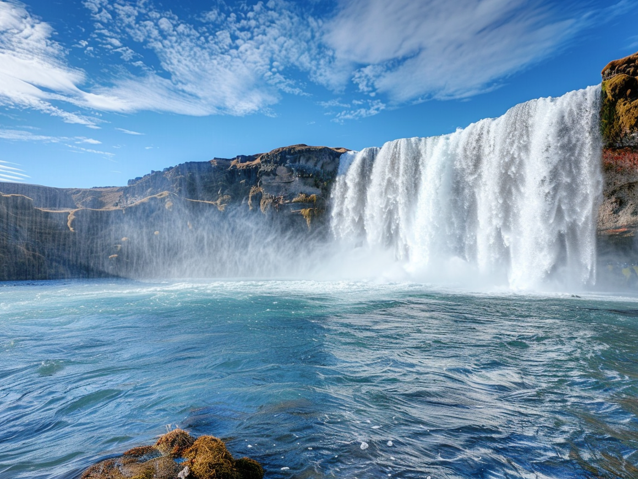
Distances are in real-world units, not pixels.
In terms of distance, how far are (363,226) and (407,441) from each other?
29061 millimetres

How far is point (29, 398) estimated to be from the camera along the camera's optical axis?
582cm

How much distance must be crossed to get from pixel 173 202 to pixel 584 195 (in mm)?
38575

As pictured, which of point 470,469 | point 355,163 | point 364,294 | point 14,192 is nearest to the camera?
point 470,469

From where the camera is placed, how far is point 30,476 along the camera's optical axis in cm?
357

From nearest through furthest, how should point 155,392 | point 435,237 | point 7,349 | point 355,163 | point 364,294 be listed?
point 155,392 < point 7,349 < point 364,294 < point 435,237 < point 355,163

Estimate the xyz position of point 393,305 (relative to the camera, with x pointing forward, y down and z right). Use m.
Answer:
(15.13, 2.75, 3.10)

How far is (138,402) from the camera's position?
555 cm

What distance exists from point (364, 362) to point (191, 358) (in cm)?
376

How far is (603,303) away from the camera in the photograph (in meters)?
15.6

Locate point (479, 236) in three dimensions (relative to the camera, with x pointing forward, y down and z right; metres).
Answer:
(24.06, -0.23, 10.63)

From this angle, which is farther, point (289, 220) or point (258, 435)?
point (289, 220)

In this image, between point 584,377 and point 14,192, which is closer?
point 584,377

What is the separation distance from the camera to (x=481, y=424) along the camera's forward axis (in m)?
4.69

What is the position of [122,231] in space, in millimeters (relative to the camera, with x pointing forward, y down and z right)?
(41728, -975, -22689)

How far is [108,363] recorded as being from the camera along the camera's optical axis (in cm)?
766

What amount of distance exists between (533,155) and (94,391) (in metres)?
22.8

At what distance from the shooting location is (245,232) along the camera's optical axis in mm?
40356

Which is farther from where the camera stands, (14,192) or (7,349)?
(14,192)

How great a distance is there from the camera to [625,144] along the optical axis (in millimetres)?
17827

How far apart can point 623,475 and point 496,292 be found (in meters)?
17.0

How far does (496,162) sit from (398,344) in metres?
17.8

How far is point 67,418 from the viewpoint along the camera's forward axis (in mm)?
5105
